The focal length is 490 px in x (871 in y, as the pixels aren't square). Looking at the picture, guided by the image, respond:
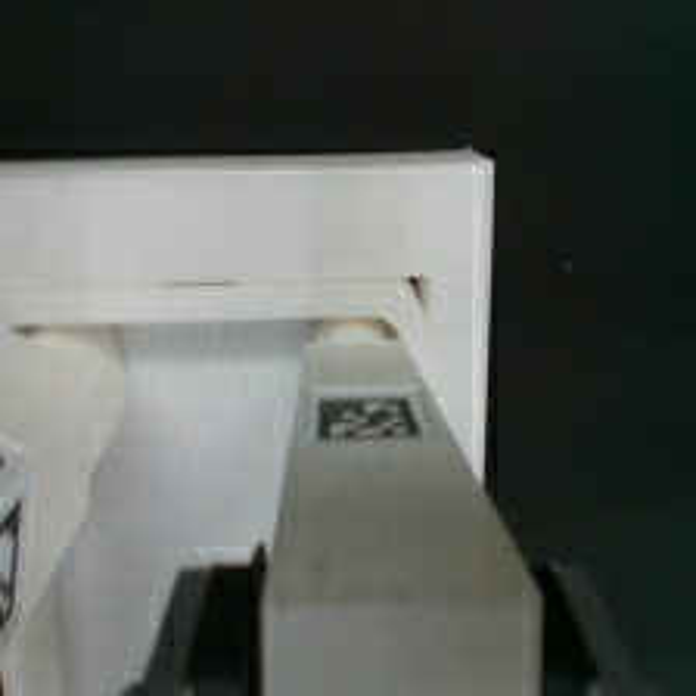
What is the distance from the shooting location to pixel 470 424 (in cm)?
17.0

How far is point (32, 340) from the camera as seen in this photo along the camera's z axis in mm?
161

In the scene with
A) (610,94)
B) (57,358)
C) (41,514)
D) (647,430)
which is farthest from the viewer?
(647,430)

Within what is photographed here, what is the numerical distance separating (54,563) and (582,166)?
19.7 cm

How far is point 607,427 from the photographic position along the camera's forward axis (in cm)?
20.3

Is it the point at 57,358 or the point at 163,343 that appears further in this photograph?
the point at 163,343

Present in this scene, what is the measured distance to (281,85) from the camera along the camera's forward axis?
177 millimetres

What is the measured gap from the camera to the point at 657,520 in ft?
0.691

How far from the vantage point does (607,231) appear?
191mm

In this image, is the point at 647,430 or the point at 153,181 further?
the point at 647,430

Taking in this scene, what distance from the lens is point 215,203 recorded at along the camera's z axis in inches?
6.07

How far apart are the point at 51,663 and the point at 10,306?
3.66 inches

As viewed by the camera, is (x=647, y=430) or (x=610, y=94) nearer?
(x=610, y=94)

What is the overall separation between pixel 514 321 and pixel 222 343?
4.51 inches

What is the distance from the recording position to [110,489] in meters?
0.197

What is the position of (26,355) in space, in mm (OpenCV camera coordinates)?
(-103, 2, 155)

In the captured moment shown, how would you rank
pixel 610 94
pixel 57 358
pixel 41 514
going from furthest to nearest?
pixel 610 94
pixel 57 358
pixel 41 514

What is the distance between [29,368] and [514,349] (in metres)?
0.170

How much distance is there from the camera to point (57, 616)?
0.203m

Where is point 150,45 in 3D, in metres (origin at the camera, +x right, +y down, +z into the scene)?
(-0.071, -0.059, 0.174)

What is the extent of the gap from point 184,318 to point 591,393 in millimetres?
158

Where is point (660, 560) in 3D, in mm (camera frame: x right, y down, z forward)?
(133, 53, 214)
